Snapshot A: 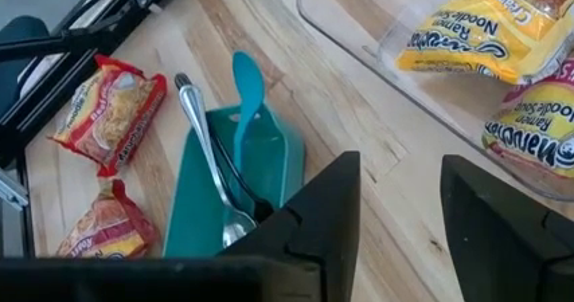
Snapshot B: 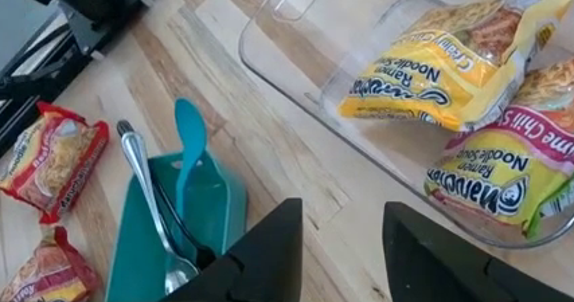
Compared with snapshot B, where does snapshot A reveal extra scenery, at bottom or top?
Bottom.
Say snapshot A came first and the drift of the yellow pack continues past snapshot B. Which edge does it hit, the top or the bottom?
The bottom.
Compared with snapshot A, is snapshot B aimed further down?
No.
